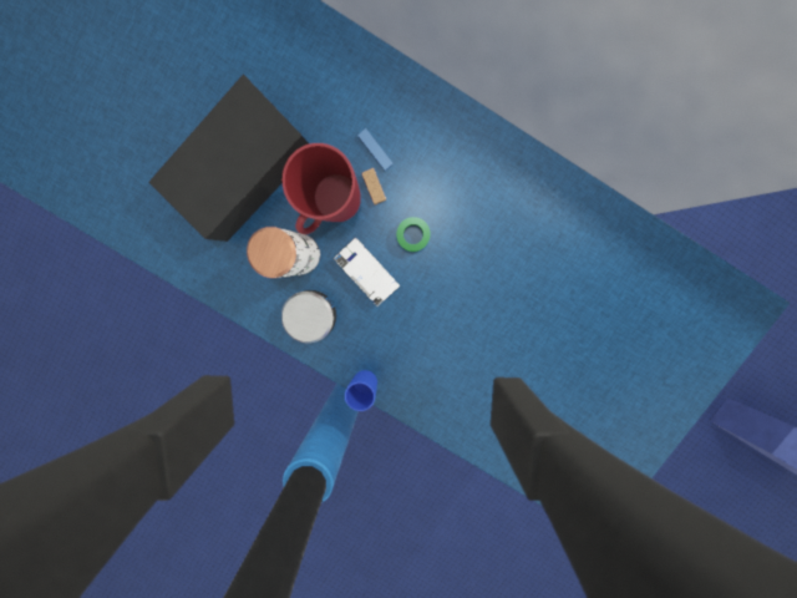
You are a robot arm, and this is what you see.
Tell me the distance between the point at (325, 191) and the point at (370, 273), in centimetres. 15.2
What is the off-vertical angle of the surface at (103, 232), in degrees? 90
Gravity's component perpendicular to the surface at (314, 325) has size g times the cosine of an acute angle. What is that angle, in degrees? 0
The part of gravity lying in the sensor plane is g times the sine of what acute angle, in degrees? 7
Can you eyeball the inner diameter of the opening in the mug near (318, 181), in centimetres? 8.8
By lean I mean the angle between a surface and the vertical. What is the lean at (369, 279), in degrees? 90
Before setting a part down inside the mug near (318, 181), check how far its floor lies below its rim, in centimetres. 10.6
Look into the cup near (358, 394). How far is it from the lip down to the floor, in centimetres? 5.8
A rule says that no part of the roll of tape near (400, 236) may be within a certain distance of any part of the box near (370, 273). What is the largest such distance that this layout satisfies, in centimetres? 4.6
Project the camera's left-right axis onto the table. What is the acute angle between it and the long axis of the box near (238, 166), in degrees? 44
